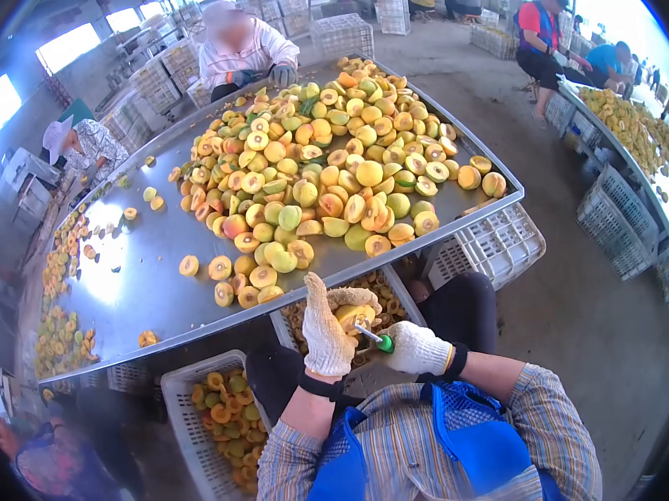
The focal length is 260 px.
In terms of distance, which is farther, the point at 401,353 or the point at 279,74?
the point at 279,74

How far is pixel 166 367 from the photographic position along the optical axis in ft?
3.120

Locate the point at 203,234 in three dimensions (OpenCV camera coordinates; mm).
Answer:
(-381, -46, 681)

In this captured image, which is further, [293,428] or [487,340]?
[487,340]

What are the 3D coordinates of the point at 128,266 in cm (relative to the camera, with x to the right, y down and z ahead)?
(-74.3, 6.1, 70.7)

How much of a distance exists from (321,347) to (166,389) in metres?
0.677

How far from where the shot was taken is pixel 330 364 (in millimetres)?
314

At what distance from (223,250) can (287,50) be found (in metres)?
0.973

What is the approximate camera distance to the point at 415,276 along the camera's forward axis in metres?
0.896

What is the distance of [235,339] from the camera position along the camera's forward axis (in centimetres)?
88.2

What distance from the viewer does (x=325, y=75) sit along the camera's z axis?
1.095 metres

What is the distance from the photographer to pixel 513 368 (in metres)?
0.284

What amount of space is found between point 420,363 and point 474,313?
168 millimetres

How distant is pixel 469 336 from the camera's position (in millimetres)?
418

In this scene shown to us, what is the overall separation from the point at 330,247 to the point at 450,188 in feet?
1.204

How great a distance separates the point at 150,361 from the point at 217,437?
1.867 feet

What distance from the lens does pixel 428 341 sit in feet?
1.169

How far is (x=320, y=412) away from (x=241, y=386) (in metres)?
0.520

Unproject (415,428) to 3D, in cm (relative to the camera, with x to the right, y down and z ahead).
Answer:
(10.8, 23.8, 26.8)

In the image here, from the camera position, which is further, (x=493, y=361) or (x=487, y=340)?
(x=487, y=340)

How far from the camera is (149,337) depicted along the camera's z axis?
54.6 centimetres

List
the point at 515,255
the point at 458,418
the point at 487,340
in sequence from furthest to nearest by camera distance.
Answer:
the point at 515,255
the point at 487,340
the point at 458,418

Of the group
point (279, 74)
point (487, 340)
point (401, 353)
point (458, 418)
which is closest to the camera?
point (458, 418)
